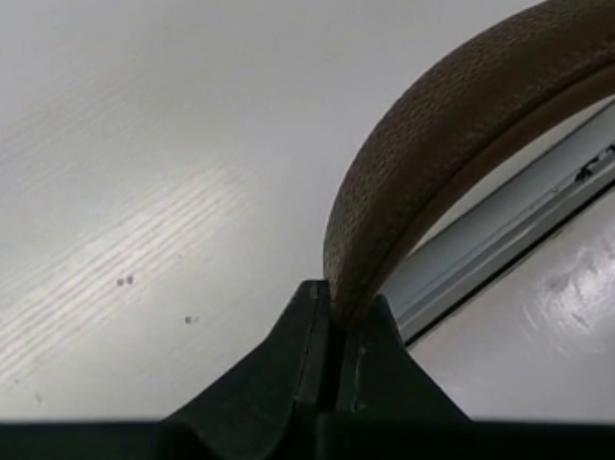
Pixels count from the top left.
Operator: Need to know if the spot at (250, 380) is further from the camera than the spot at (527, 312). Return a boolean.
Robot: False
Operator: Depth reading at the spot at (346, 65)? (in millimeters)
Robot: Around 418 millimeters.
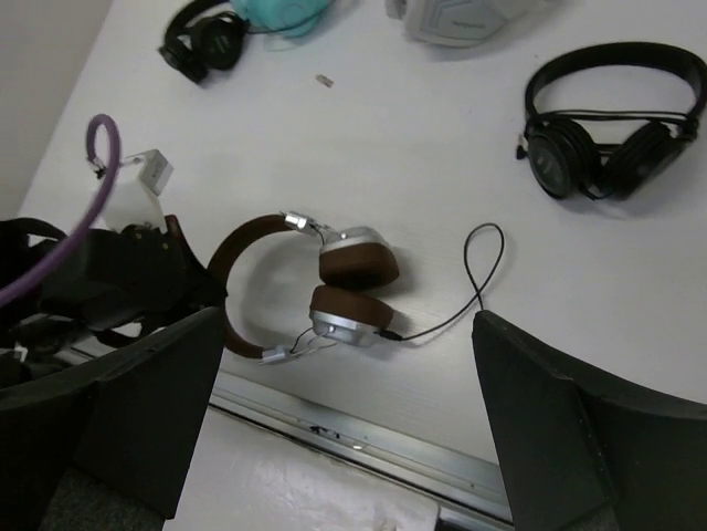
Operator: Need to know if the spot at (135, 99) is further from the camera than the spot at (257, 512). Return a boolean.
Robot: True
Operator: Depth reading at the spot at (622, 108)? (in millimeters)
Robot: Around 410 millimeters.
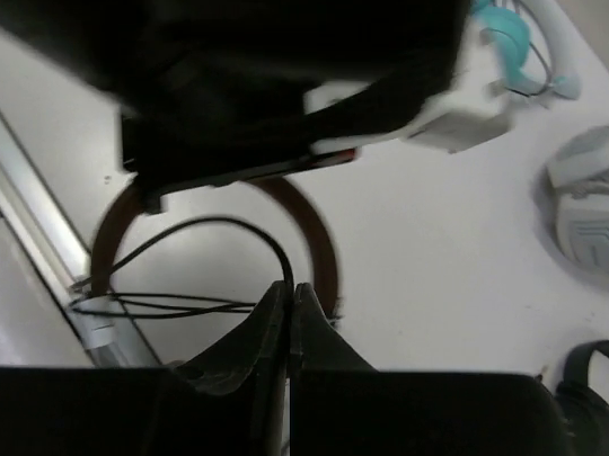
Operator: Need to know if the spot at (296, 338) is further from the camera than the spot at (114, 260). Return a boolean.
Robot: False
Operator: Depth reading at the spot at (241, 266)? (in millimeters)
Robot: Around 407 millimeters.
